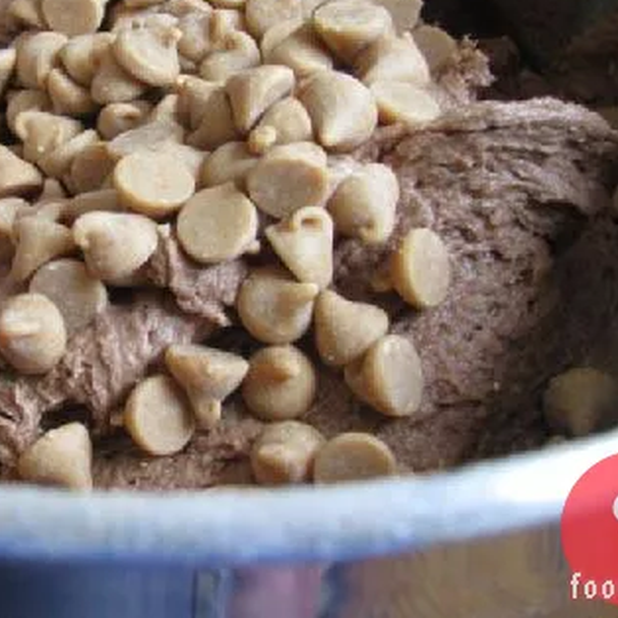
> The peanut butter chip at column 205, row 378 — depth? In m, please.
0.262 m
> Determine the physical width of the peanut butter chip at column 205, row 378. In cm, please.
1.1 cm
